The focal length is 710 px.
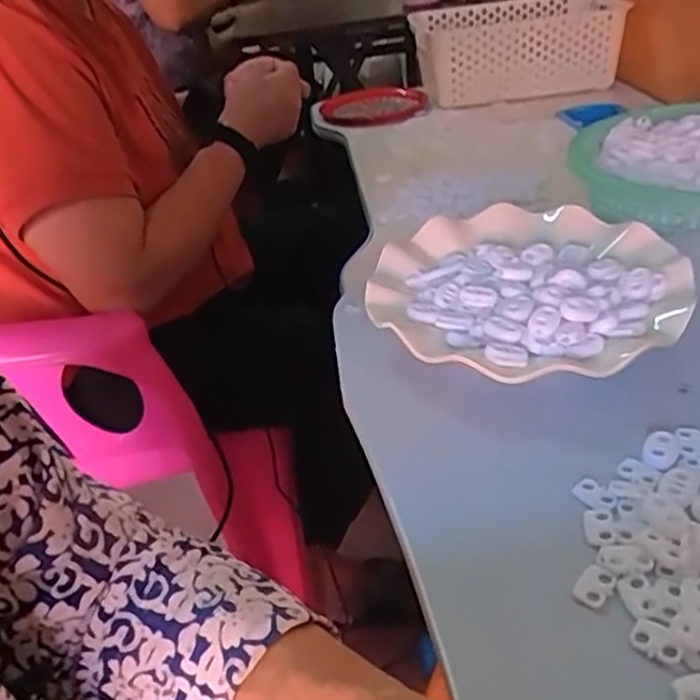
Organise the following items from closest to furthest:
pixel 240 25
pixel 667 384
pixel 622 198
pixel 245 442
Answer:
pixel 667 384
pixel 622 198
pixel 245 442
pixel 240 25

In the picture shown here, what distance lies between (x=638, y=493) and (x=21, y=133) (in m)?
0.593

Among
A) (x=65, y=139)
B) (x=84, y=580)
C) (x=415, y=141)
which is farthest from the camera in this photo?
(x=415, y=141)

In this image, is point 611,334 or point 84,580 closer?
point 84,580

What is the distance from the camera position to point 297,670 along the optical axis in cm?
23.6

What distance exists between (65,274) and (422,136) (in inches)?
20.93

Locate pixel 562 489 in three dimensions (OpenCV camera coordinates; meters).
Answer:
(0.095, 0.063, 0.320)

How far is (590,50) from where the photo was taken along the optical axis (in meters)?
1.115

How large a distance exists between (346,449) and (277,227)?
35.8cm

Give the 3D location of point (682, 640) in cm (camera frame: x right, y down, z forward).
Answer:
(11.7, 10.2, 25.1)

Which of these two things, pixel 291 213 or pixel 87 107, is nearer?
pixel 87 107

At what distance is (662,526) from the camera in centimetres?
29.2

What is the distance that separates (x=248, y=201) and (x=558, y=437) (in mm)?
899

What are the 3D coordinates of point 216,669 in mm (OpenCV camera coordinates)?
(-46, 111, 248)

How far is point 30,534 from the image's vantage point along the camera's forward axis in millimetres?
264

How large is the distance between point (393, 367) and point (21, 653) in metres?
0.221

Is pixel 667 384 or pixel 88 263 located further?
pixel 88 263

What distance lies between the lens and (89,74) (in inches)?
27.59

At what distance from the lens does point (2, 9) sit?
0.635m

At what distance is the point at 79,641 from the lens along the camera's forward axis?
283 mm

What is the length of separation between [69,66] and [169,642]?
582 millimetres

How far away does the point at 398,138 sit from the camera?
1.015 metres

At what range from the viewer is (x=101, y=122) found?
693mm
